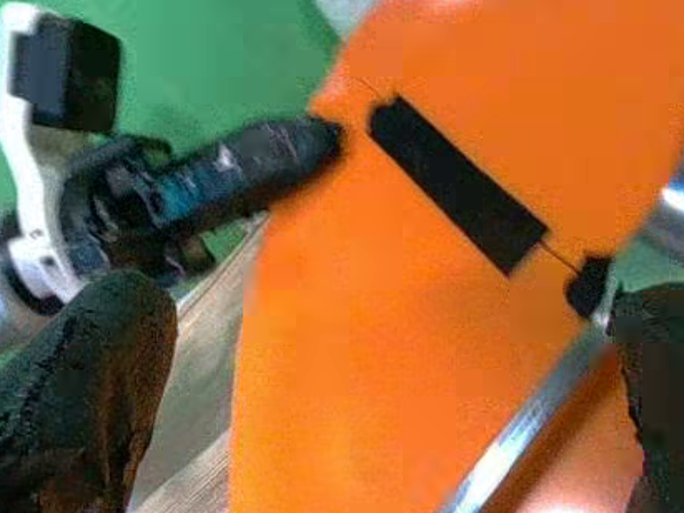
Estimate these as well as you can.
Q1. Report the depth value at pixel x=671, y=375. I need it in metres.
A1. Approximately 0.081 metres.

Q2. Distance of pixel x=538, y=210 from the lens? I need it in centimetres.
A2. Approximately 19.2 centimetres.

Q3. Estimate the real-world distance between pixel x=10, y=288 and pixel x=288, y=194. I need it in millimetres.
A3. Approximately 118 millimetres.

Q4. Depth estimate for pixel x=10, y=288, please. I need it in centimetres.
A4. Approximately 26.5 centimetres.

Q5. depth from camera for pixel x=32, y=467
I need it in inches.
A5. Approximately 2.4 inches.

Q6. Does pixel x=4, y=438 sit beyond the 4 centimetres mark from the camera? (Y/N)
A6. Y.

